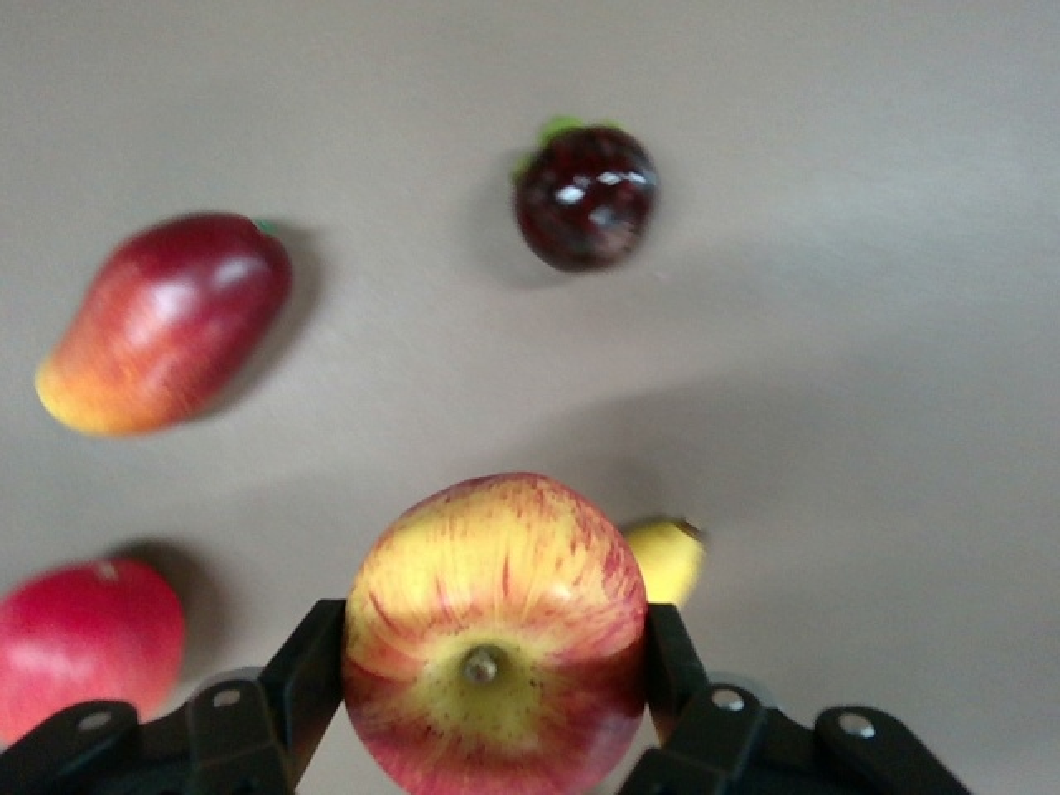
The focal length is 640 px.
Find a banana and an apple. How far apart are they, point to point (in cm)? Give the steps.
Banana: at (668, 545), depth ≈ 29.3 cm
Apple: at (499, 605), depth ≈ 12.9 cm
Gap in the image plane ≈ 7.2 cm
Depth gap = 29.3 − 12.9 = 16.4 cm
Distance = √(gap in the image plane² + depth gap²) = √(7.2² + 16.4²) = 17.9 cm
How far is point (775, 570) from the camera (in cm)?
32.7
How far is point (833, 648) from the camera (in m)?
0.333
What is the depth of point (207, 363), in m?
0.267
